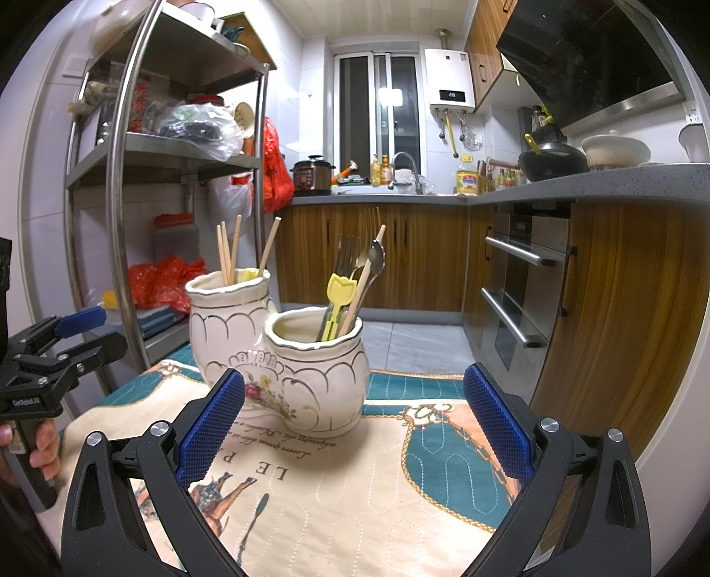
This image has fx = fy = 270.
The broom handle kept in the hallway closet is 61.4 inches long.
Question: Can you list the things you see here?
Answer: I see a ceramic utensil holder with chopsticks, forks and a spoon, a patterned tablecloth, a metal shelf with bags on it, wooden cabinets, a counter with a cooker and bottles, a sink tap, a window, a wall-mounted water heater, and black grippers with blue pads.

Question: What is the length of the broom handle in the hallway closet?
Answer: The broom handle is 61.4 inches long.

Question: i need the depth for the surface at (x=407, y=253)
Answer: approx. 154.6 cm

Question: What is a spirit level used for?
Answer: A spirit level is used to check whether a surface is perfectly horizontal or vertical.

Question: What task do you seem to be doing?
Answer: Probably handling utensils in a holder.

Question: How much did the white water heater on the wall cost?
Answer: I can't tell its price from the photo.

